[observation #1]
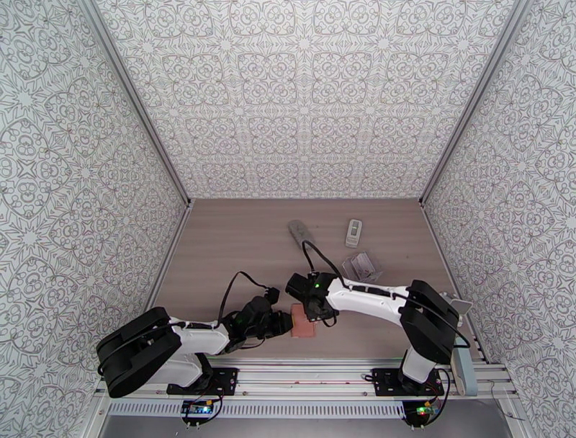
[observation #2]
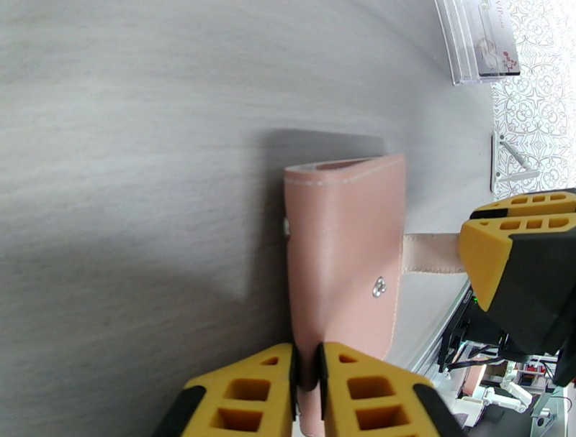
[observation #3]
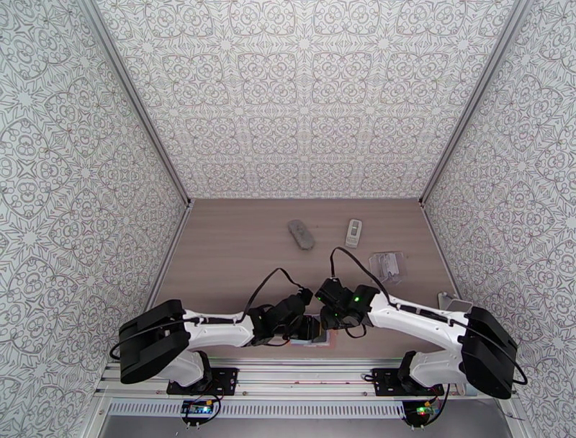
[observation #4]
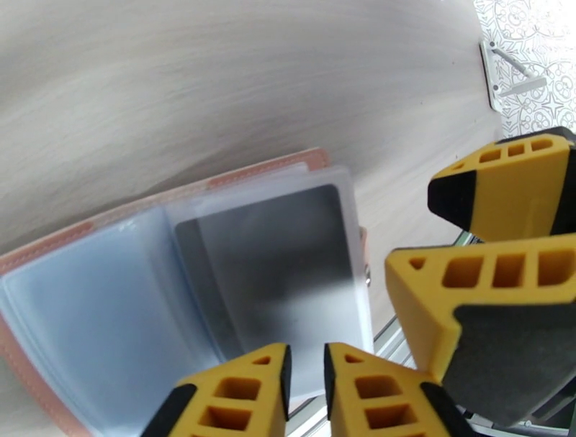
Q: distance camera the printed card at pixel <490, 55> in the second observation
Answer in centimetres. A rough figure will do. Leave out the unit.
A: 22
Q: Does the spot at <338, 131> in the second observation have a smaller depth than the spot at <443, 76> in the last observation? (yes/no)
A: Yes
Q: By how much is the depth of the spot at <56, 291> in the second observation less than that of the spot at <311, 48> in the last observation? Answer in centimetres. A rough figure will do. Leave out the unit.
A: 9
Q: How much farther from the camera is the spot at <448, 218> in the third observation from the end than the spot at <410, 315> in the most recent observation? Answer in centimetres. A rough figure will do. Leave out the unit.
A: 17
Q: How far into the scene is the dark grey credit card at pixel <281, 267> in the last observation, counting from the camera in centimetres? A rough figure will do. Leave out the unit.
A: 9
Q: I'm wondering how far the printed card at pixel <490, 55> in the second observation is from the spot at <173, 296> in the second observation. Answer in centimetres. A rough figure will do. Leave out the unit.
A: 33
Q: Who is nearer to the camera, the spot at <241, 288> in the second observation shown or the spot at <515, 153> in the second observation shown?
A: spot at <241, 288> in the second observation shown
